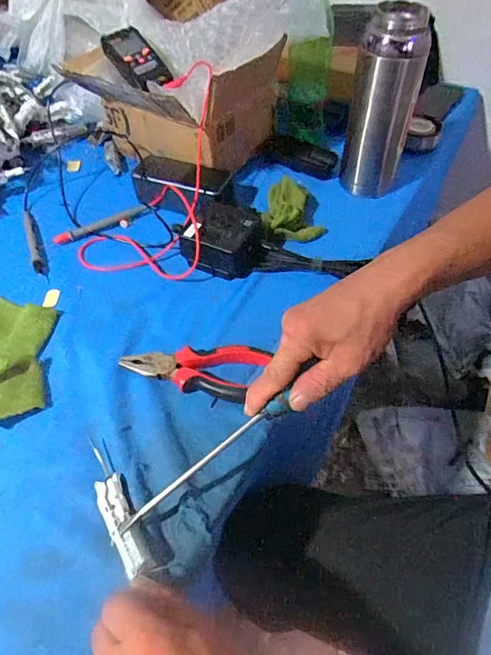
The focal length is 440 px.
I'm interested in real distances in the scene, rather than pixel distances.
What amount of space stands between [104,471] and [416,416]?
0.84 m

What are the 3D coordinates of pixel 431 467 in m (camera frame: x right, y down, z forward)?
(0.419, 0.314, 0.983)

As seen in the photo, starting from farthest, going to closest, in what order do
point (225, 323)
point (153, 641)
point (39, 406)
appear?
point (225, 323)
point (39, 406)
point (153, 641)

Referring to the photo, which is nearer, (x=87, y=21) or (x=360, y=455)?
(x=87, y=21)

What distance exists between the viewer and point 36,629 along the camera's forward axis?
33.1 centimetres

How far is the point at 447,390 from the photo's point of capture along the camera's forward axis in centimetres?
105.1

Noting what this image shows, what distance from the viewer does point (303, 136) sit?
26.99 inches

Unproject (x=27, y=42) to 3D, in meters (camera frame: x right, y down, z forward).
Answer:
(-0.360, -0.472, 0.736)

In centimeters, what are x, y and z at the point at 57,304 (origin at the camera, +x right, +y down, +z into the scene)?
(-21.3, -2.6, 51.3)

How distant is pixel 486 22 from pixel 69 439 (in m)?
0.92

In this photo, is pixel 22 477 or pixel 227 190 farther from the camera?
pixel 227 190

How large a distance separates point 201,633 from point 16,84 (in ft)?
2.60

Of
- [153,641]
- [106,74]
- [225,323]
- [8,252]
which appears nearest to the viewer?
[153,641]

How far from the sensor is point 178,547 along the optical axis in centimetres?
35.6

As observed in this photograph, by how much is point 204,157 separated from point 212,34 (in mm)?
153

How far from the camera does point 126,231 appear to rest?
579 millimetres

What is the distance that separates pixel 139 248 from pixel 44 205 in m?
0.17

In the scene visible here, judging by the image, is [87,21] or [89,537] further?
[87,21]

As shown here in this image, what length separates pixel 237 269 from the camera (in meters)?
0.52

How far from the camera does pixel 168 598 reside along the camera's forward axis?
318 mm

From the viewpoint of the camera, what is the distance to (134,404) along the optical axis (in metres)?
0.43

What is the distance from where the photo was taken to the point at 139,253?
55.3 centimetres

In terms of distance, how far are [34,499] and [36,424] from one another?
6.9cm
